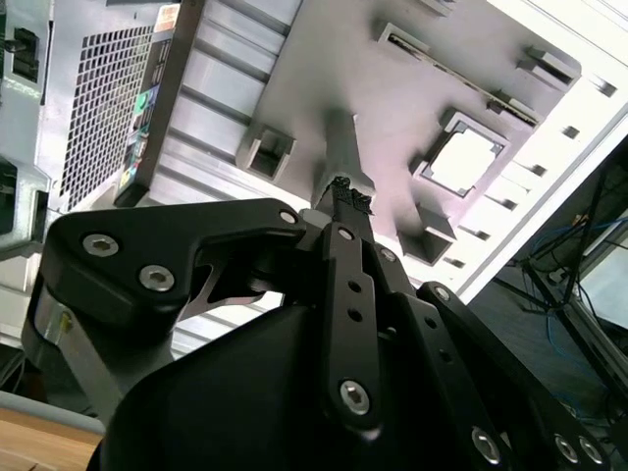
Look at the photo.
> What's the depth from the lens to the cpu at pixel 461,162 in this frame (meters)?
0.329 m, roughly.
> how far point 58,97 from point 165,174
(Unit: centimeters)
Just about 19.5 cm.
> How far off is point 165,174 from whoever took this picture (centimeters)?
About 37.0 cm.
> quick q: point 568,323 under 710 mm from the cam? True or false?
false
